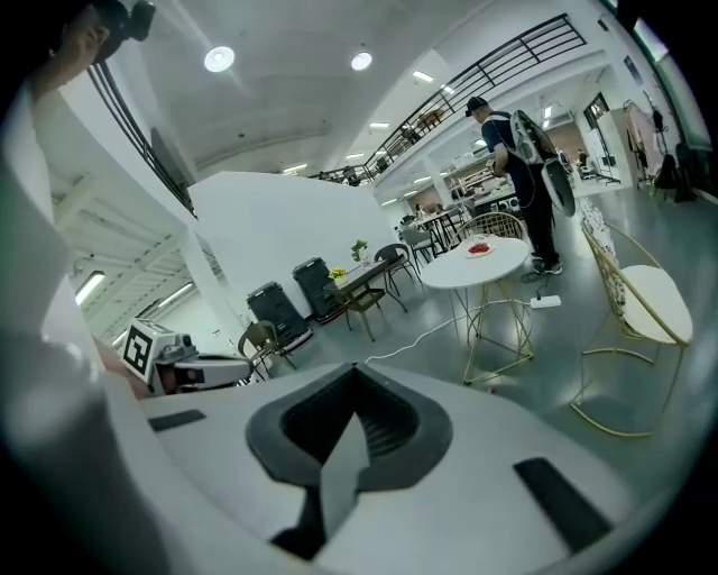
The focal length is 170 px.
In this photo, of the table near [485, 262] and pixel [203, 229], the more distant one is pixel [203, 229].
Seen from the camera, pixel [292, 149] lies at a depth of 587cm.
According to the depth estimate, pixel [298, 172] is 726cm from the camera.
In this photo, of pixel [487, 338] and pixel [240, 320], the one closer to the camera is pixel [487, 338].
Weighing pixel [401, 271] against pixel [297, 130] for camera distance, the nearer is pixel [401, 271].
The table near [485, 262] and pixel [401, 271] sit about 297cm from each other.
